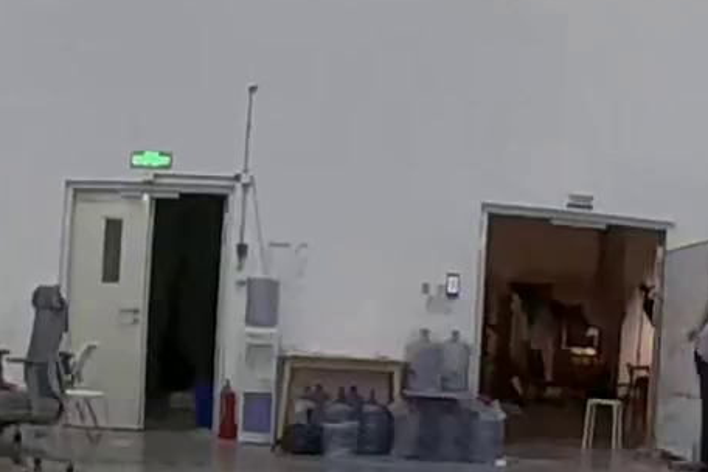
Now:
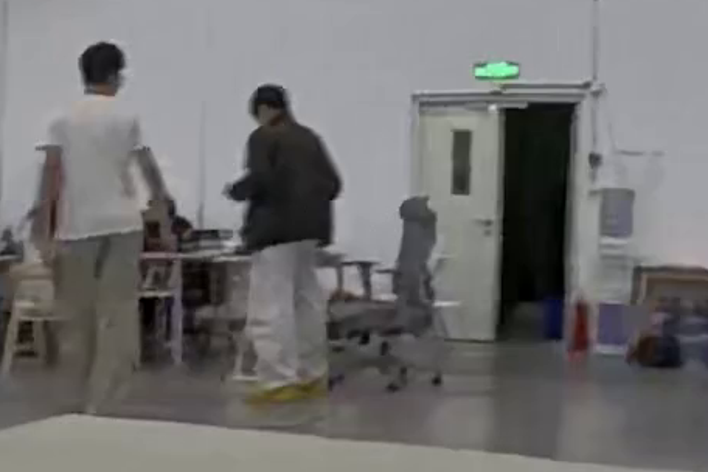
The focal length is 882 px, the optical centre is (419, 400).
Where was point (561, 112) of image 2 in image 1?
[212, 203]
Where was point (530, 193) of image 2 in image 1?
[183, 282]
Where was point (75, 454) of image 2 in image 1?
out of view
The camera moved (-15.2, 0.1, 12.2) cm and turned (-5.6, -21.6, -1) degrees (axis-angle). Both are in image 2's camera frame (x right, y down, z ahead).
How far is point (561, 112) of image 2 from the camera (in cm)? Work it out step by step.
In image 1: (212, 203)
Lens distortion: too large to triangulate
Depth ~ 687.9 cm
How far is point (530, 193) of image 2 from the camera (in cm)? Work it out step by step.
In image 1: (183, 282)
Lens distortion: too large to triangulate
Depth ~ 709.8 cm
